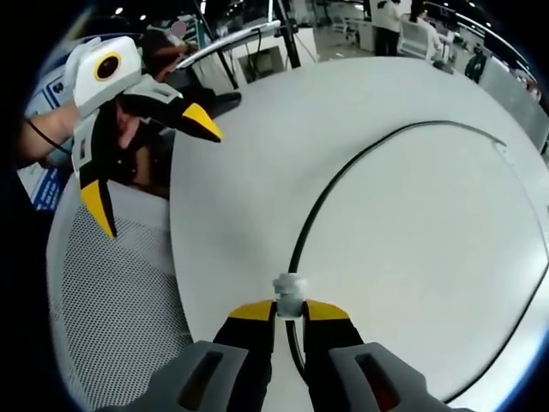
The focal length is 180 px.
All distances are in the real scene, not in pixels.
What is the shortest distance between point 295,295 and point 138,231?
0.222 meters

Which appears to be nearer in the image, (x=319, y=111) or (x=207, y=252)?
(x=207, y=252)

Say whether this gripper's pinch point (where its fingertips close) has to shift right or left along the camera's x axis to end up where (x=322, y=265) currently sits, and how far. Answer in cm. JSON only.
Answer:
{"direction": "right", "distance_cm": 3.0}

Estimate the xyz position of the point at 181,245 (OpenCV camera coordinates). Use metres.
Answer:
(-0.123, 0.038, 0.193)

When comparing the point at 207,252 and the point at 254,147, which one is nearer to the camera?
the point at 207,252

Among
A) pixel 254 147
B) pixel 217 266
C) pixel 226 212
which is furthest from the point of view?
pixel 254 147

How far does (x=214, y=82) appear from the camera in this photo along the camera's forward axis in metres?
1.186

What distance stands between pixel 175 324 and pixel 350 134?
1.063 ft

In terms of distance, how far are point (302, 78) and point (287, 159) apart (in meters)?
0.265

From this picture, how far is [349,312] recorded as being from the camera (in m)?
0.127

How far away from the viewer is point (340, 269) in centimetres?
14.5

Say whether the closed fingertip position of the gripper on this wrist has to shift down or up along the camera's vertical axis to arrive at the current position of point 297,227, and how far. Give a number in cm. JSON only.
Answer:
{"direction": "up", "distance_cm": 4.8}

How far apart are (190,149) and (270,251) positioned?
243 millimetres

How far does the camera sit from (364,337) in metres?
0.112

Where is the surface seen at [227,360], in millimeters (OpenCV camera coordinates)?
(-19, 51, 46)

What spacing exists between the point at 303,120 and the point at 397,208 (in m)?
0.181

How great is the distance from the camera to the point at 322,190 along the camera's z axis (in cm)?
18.3

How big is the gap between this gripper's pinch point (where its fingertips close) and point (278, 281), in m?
0.021

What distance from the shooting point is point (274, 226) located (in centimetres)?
17.7

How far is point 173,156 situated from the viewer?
29.0 centimetres

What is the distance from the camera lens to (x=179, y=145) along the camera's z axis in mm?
303

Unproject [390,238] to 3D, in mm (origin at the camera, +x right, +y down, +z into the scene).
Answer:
(99, 23, 145)

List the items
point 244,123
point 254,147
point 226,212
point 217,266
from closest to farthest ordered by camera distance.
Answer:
point 217,266 → point 226,212 → point 254,147 → point 244,123

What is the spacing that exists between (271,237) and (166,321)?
0.542 feet

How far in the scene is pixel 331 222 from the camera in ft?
0.543

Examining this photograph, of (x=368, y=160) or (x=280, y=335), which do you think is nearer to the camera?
(x=280, y=335)

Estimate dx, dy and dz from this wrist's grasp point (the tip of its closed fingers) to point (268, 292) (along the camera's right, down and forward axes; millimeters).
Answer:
(-17, 8, 24)
